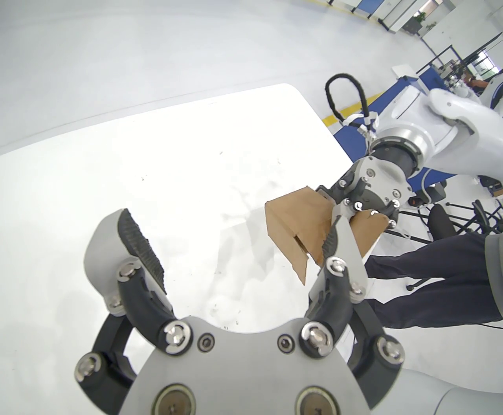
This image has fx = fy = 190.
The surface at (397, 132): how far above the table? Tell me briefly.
Its height is 26.1 cm.
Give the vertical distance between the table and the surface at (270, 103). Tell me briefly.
It's 0.0 cm up.
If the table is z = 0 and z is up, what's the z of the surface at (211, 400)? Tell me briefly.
Its height is 28.7 cm.
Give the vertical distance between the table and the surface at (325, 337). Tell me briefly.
It's 29.4 cm up.
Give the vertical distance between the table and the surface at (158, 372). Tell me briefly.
Its height is 27.7 cm.
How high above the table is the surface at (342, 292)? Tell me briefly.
It's 28.6 cm up.
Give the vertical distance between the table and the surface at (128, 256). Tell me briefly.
It's 24.6 cm up.
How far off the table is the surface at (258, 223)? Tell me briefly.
Its height is 0.0 cm.
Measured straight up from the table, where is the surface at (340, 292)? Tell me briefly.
It's 28.6 cm up.
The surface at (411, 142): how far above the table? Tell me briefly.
Its height is 26.8 cm.
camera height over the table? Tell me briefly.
It's 34.6 cm up.
